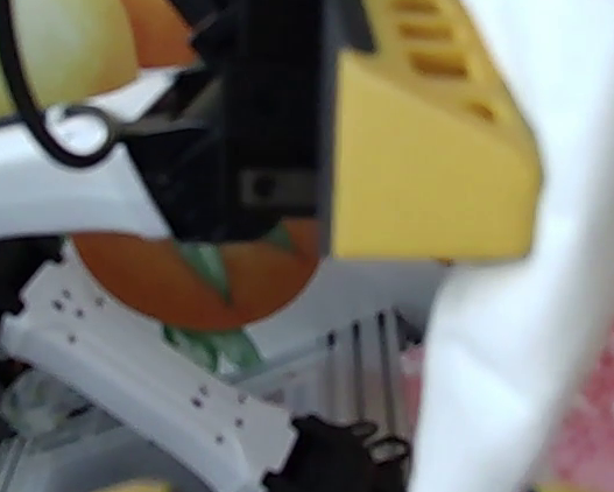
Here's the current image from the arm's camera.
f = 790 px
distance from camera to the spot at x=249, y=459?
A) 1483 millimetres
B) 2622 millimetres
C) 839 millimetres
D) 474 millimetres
D
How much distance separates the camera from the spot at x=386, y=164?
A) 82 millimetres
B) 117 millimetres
B
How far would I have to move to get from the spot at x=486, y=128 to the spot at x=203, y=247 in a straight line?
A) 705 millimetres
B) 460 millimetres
A
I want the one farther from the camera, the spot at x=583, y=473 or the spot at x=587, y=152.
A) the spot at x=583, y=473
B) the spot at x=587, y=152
A
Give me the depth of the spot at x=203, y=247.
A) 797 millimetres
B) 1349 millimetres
A
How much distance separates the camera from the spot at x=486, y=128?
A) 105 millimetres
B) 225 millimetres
A
